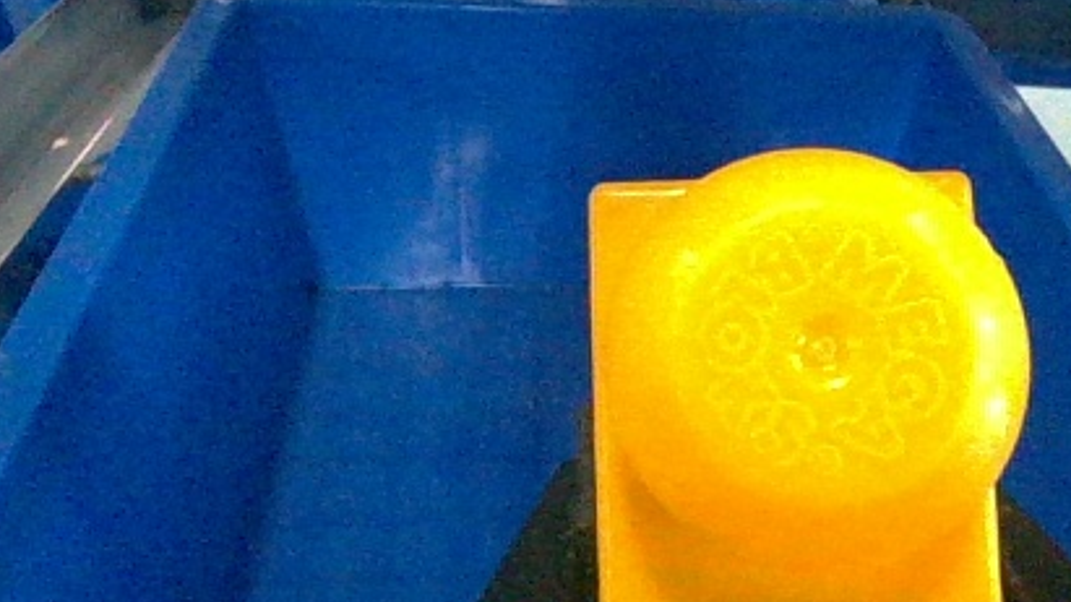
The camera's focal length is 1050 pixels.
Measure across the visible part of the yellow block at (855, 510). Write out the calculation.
True size: about 2.8 cm
Edges: (596, 515), (997, 508)
Apparent size = sqrt((997 - 596)^2 + (515 - 508)^2) = 401 px
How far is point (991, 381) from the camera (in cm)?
6.7
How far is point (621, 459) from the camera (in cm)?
7.6
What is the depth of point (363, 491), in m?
0.481
